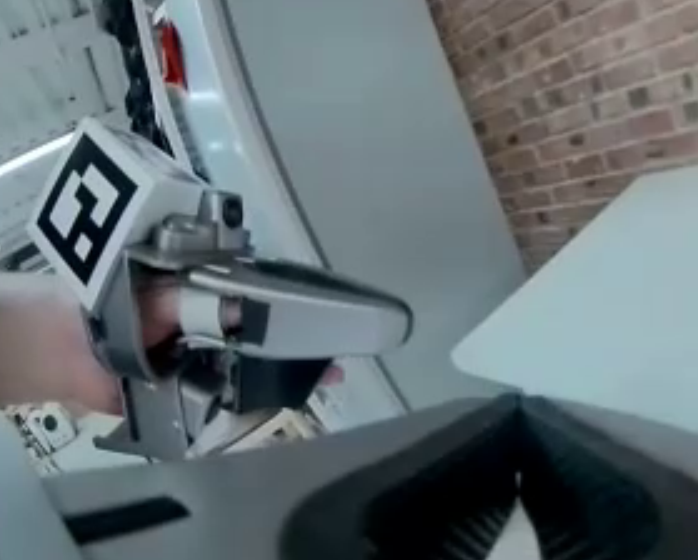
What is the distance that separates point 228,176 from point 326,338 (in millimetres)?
738

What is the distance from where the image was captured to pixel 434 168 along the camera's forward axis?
33.00 inches

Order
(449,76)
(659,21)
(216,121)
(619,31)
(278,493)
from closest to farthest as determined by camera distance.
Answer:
1. (278,493)
2. (659,21)
3. (619,31)
4. (216,121)
5. (449,76)

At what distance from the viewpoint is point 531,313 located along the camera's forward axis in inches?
15.43

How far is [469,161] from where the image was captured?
0.881 meters

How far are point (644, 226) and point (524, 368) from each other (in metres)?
0.305

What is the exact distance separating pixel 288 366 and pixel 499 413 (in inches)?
5.45

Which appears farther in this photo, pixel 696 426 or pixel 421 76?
pixel 421 76

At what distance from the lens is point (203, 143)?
0.935 metres

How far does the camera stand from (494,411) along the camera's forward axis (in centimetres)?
10.5

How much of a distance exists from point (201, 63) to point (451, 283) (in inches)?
27.13

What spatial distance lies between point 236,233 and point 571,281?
1.209ft

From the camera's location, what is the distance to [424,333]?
0.834m

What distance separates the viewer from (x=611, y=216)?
0.503m

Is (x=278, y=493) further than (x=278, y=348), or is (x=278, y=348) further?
(x=278, y=348)

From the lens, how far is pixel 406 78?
31.30 inches

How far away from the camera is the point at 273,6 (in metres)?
0.663

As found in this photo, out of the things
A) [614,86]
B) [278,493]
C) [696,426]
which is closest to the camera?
[278,493]

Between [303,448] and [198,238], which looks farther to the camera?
[198,238]

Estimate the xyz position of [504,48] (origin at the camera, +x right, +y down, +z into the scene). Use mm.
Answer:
(327, -553, 738)

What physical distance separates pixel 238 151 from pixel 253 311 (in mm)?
580

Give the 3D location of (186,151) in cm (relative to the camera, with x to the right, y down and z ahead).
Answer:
(-49.0, -34.7, 112.9)

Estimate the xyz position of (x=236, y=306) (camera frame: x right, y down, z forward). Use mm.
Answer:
(-50, 12, 181)
